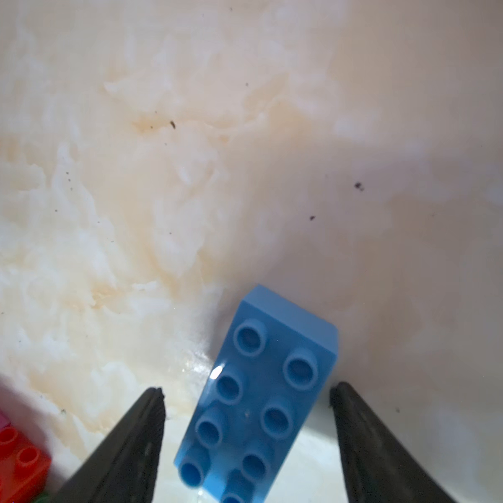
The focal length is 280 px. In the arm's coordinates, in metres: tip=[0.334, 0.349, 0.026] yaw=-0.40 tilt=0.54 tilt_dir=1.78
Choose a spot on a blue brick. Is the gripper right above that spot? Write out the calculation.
Blue brick: pixel (256, 401)
Going straight down, the gripper lands at: (251, 405)
Error right in the image ≈ 0.005 m
Error up in the image ≈ 0.006 m
Image right, in the arm's axes = (cos(yaw), sin(yaw)) = (cos(-0.40), sin(-0.40)) = (0.921, -0.389)
Image up, in the arm's axes = (-sin(yaw), cos(yaw)) = (0.389, 0.921)
Move = error right · image right + error up · image up = 0.005 · (0.921, -0.389) + 0.006 · (0.389, 0.921) = (0.007, 0.004) m
New position = tip + move = (0.334, 0.349) + (0.007, 0.004) = (0.341, 0.353) m
Length of the move = √(0.007² + 0.004²) = 0.008 m
Lined up (within 0.02 m)? 0.008 < 0.02, so yes
